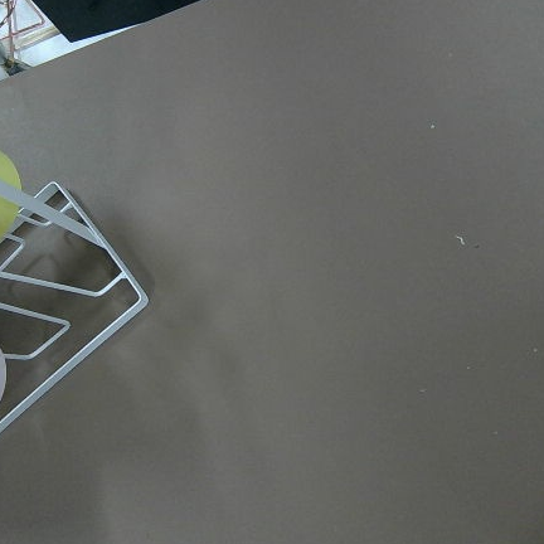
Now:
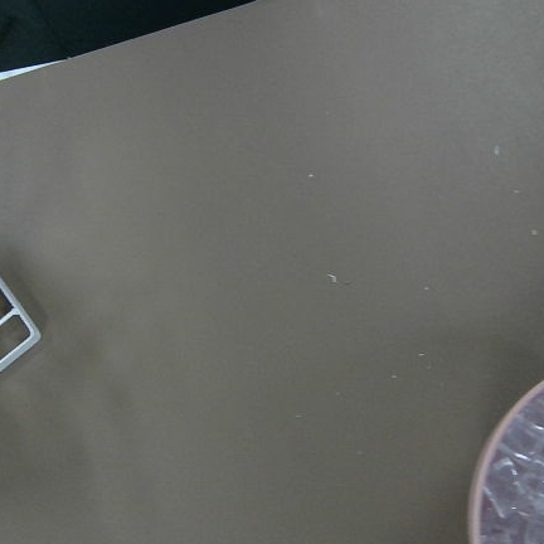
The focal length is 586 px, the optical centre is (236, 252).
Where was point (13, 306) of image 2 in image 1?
[121, 270]
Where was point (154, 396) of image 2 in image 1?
[264, 362]
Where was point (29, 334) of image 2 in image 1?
[138, 298]
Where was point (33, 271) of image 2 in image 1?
[138, 234]
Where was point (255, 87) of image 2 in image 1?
[366, 29]
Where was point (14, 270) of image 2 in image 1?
[120, 233]
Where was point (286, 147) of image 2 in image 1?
[403, 94]
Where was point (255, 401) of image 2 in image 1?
[372, 369]
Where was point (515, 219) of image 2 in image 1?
out of view
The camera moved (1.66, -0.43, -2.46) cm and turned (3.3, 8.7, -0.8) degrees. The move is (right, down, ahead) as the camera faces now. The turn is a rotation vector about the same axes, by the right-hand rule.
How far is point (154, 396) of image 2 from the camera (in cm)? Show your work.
Same point in image 1: (264, 362)
Lens distortion: small
Corrected for the turn = (264, 362) rotated by (-3.3, -8.7, 0.8) degrees = (173, 398)
Parallax in x = 173 - 154 = 19 px
Pixels from centre = 173 - 236 = -63 px
Depth = (focal length * move right - pixels from centre * move ahead) / parallax = (586 * 1.66 - (-63) * (-2.46)) / 19 = (972.76 - 154.98) / 19 = 817.78 / 19 = 43.0 cm
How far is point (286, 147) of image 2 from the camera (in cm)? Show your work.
Same point in image 1: (403, 94)
Lens distortion: small
Corrected for the turn = (403, 94) rotated by (-3.3, -8.7, 0.8) degrees = (310, 136)
Parallax in x = 310 - 286 = 24 px
Pixels from centre = 310 - 236 = 74 px
Depth = (focal length * move right - pixels from centre * move ahead) / parallax = (586 * 1.66 - 74 * (-2.46)) / 24 = (972.76 - (-182.04)) / 24 = 1154.8 / 24 = 48.1 cm
